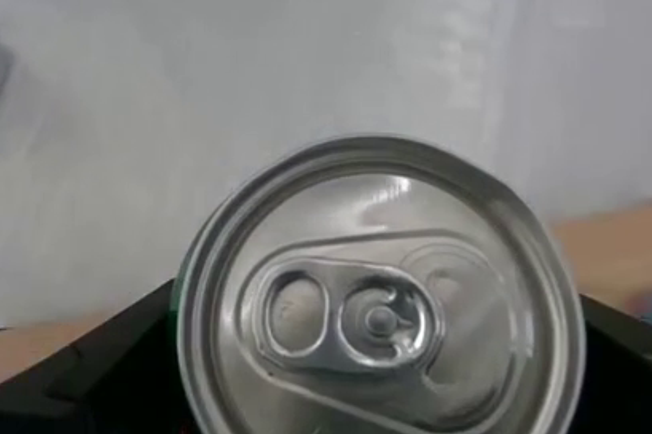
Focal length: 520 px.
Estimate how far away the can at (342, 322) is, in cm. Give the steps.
True size ≈ 6.1 cm
Opposite edges: (177, 322), (582, 322)
Size in the image = 582 - 177 = 405 px
Depth = focal length * true size / size in the image = 520 * 6.1 / 405 = 7.8 cm
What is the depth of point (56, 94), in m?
0.35
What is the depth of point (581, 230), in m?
0.27
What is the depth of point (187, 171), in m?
0.33
